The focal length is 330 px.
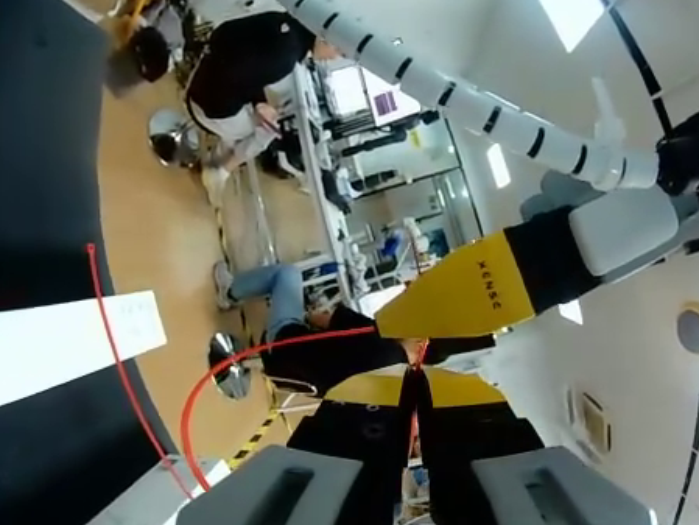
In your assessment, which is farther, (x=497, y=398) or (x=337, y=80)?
(x=337, y=80)

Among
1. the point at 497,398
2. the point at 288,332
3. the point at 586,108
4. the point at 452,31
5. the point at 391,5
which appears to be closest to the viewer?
the point at 497,398

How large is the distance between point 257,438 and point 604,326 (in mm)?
2979

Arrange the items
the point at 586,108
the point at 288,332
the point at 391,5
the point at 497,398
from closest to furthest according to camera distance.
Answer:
the point at 497,398
the point at 288,332
the point at 586,108
the point at 391,5

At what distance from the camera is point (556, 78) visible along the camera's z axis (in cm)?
194.2

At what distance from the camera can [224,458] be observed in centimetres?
134.1

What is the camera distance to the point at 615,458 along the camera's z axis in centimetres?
228.3

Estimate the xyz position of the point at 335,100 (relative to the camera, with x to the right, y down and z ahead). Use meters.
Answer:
(-0.133, -1.102, 2.074)

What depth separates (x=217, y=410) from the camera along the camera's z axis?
1.460 metres

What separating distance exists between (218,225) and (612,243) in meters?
2.150

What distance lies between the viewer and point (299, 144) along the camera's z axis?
2.979 meters

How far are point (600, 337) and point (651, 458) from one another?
56.23 inches

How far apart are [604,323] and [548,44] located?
2.549m

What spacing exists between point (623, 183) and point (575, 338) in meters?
4.039

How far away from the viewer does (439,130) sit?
526.7 cm

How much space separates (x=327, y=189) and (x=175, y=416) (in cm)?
142.0

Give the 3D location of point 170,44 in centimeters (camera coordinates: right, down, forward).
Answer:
(-116.5, -121.6, 143.4)

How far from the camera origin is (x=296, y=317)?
152.3 cm

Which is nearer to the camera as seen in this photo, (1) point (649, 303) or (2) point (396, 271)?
(1) point (649, 303)

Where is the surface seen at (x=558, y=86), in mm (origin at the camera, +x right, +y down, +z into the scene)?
(1636, -1413, 1966)

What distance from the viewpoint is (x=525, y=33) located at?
2081mm

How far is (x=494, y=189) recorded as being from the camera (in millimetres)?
4808

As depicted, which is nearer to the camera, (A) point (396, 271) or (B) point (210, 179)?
(B) point (210, 179)
